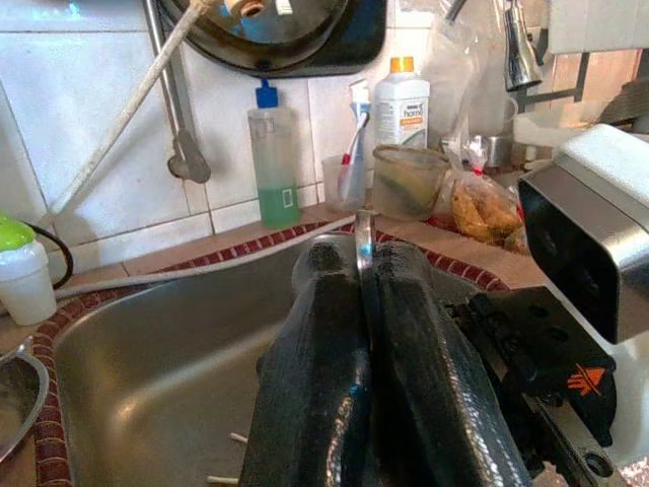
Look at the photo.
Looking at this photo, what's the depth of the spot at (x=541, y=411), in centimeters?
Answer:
Its depth is about 11.2 cm.
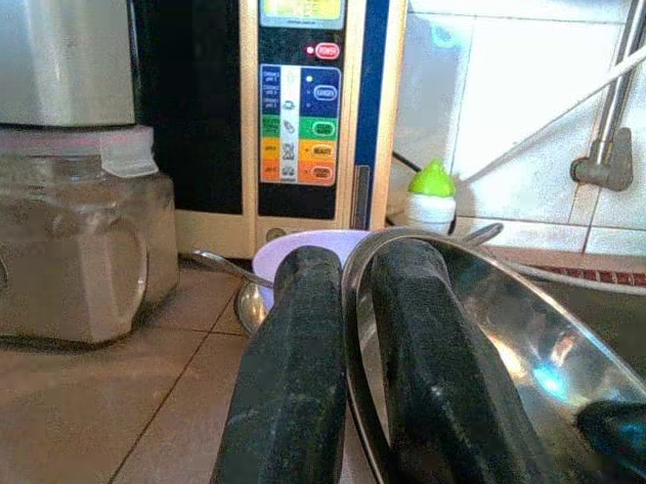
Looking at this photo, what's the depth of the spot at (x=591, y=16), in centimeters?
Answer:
Its depth is about 46.4 cm.
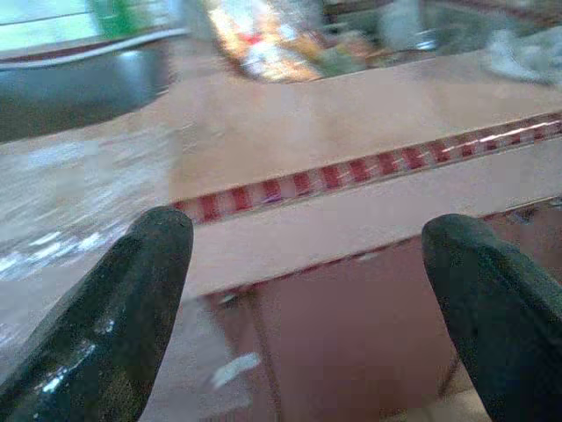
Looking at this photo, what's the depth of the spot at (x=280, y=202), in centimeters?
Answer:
Its depth is about 23.4 cm.
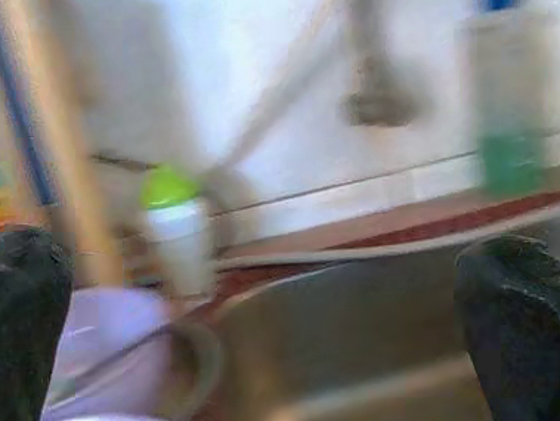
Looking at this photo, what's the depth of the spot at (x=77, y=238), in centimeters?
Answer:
Its depth is about 41.4 cm.
